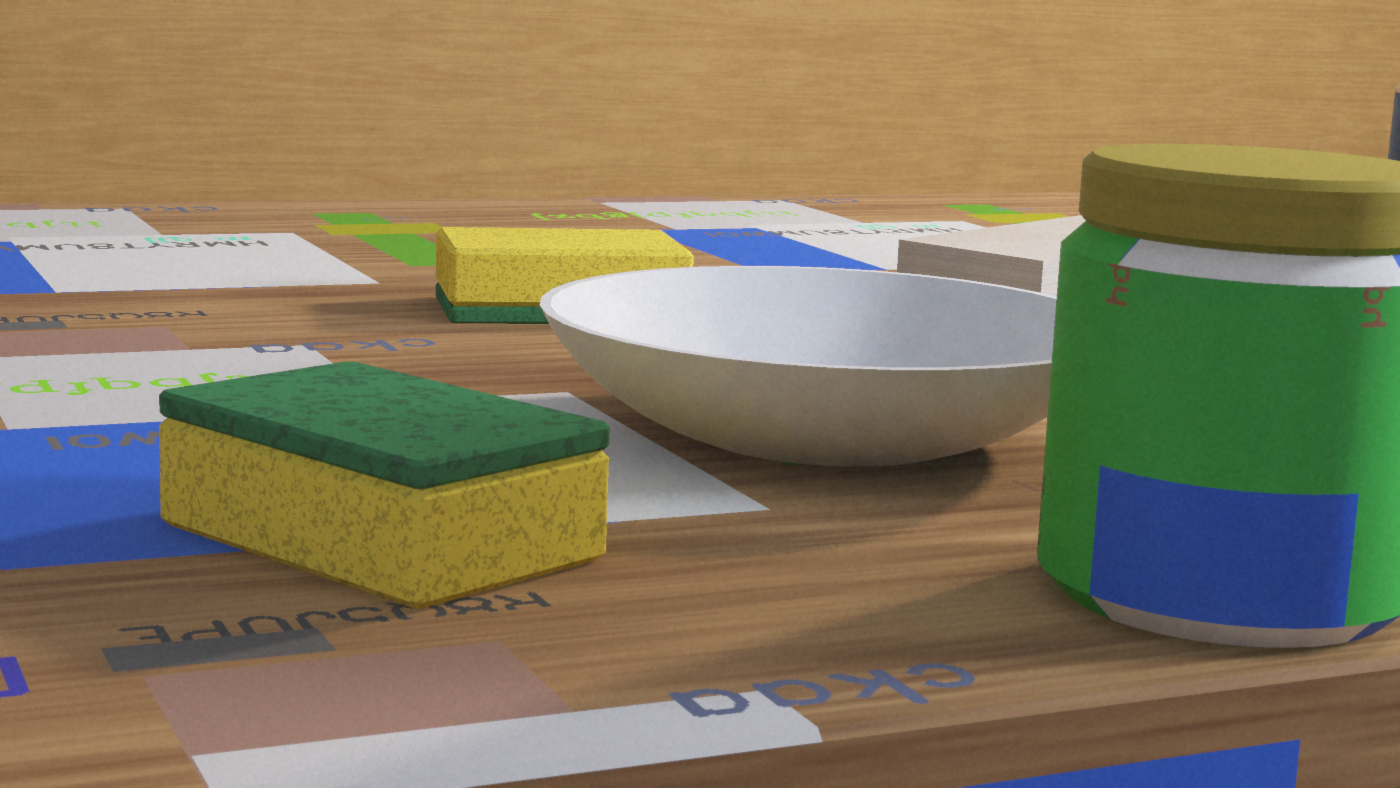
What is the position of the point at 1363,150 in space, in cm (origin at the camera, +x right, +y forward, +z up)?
(115.1, 375.0, 42.2)

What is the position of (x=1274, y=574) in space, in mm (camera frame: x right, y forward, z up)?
(115, 431, -36)

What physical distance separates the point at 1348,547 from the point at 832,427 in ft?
0.49

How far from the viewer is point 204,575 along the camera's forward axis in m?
0.46

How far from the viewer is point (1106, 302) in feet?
1.44

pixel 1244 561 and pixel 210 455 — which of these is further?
pixel 210 455

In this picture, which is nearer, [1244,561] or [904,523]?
[1244,561]

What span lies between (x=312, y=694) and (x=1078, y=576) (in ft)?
0.53

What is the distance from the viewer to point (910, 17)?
342.6 cm

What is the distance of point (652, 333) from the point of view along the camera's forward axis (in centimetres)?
65.2

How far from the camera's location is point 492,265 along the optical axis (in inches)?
29.84

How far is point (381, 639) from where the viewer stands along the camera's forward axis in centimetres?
42.3

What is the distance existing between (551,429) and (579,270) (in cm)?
30.3

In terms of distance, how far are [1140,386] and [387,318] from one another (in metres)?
0.39

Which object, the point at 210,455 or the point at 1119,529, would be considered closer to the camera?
the point at 1119,529

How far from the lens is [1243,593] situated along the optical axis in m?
0.43

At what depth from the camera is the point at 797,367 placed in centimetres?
52.8
